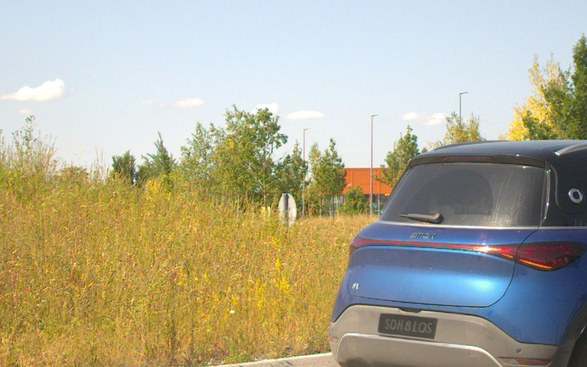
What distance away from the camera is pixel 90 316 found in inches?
565

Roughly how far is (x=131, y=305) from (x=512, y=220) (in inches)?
223

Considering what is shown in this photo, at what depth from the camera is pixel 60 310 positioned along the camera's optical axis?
13782 millimetres

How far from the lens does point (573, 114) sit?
214 ft

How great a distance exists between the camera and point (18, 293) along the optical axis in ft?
47.7

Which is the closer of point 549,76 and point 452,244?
point 452,244

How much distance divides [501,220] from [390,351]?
2.94 feet

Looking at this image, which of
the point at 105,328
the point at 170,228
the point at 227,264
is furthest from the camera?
the point at 170,228

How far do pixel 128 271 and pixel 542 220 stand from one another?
6975 millimetres

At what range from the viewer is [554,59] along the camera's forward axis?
2995 inches

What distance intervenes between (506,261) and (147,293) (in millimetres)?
6227

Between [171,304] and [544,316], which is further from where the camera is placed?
[171,304]

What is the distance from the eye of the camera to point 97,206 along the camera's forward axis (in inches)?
782

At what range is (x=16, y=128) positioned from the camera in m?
24.0

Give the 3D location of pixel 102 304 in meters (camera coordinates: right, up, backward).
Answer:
(-1.61, -1.02, -14.74)

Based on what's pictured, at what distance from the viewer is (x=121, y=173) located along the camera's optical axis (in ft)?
67.1

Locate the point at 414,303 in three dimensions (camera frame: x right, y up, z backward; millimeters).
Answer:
(635, -626, -9176)

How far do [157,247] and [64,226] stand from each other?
1.68 meters

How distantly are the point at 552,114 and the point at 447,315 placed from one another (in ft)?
221

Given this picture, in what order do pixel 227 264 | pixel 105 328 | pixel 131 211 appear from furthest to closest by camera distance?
pixel 131 211 > pixel 227 264 > pixel 105 328

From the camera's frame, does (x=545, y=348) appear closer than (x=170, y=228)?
Yes

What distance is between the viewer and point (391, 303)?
9246 mm

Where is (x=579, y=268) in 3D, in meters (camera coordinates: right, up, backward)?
(1.48, -0.44, -9.09)
